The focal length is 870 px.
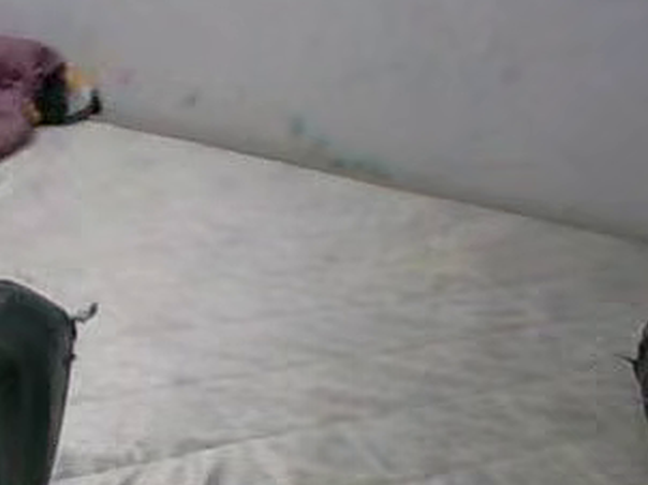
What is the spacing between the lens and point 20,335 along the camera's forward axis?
8.2 centimetres

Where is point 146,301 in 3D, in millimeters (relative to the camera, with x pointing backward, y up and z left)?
(-954, -66, 195)

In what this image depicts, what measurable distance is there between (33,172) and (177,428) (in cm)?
61.1

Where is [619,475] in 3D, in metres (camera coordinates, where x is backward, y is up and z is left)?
(-0.808, -0.215, -0.271)

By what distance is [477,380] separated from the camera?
0.915 m

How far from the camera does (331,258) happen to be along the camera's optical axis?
1.127 metres

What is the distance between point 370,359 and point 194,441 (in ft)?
0.785

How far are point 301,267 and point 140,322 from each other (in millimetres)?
251

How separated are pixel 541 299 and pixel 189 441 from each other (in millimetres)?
545

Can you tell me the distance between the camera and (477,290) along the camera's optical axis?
3.634ft

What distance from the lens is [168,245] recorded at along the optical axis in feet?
3.585

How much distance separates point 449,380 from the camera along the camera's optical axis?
907 mm

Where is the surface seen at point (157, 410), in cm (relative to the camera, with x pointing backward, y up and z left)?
(-78.1, -15.3, 15.1)

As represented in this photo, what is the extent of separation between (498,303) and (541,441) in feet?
0.895

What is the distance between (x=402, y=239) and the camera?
1222 millimetres

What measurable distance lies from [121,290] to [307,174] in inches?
19.62

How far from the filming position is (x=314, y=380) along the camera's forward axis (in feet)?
2.841

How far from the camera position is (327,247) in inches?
45.70
